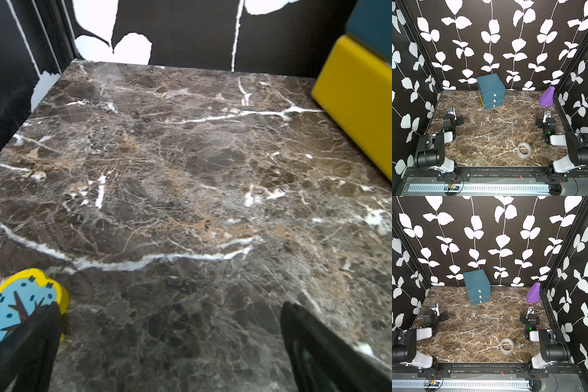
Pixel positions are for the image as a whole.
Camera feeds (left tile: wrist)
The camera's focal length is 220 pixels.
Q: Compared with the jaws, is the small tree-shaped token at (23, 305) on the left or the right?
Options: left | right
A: left
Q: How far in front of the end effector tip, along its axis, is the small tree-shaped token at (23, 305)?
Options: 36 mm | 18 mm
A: 36 mm
